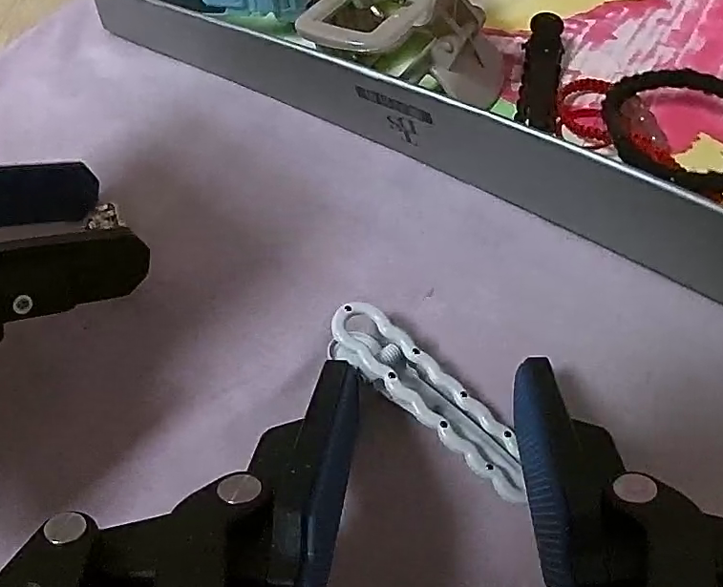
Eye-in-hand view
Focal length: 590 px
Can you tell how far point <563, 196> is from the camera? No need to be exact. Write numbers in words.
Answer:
Five inches
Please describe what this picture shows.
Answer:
The picture shows dark gripper jaws around a pale hair clip on a light purple surface, with a grey-sided container of assorted accessories behind it and another dark gripper at the left.
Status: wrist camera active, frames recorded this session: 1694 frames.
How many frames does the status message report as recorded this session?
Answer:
The status message reports 1694 frames.
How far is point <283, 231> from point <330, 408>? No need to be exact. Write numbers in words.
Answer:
Three inches
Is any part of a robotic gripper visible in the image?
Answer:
Yes, it is.
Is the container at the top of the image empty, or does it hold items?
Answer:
It holds items.
